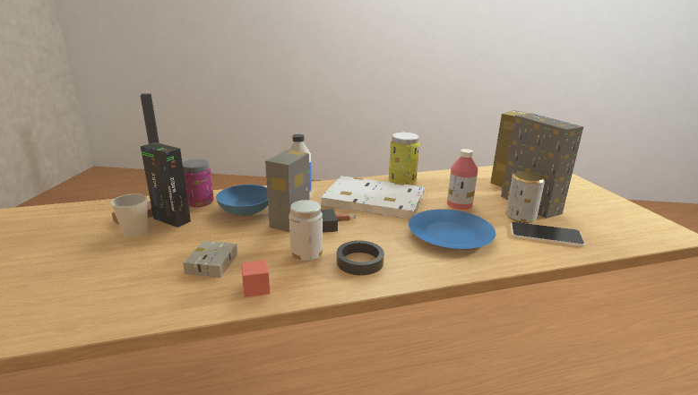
What's farther from the viewpoint: the phone at (547, 234) or the jar at (403, 158)?
jar
does the camera sit more than 180 cm from the spot at (261, 246)
No
Check which of the can at (524, 196) and the cube at (255, 278) is farther from the camera.
can
Given the spot at (56, 367) and the spot at (670, 319), return the one closer to the camera.
spot at (56, 367)
